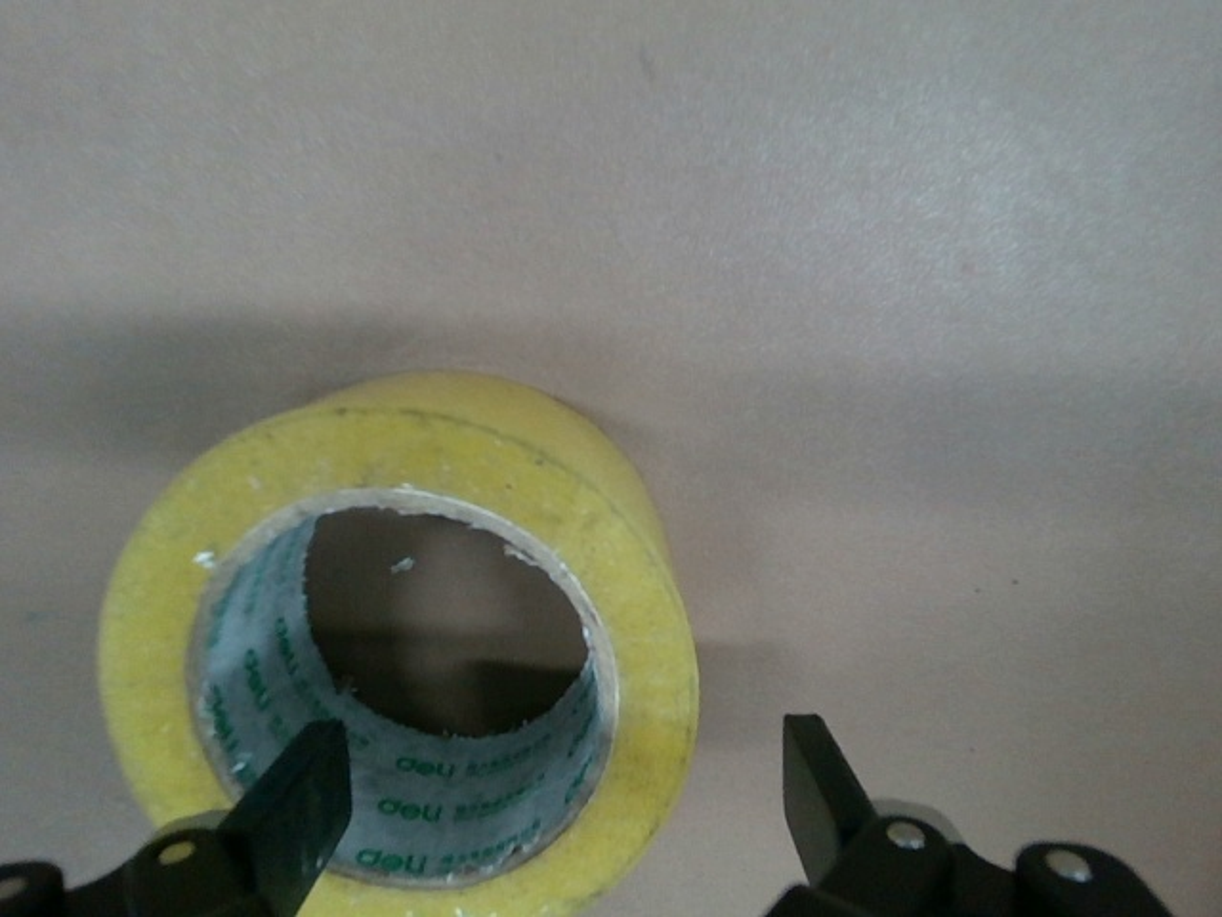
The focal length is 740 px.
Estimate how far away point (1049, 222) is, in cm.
15.6
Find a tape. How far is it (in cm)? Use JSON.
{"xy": [524, 820], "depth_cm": 15.5}
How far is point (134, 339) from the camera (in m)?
0.160
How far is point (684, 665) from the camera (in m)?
0.135
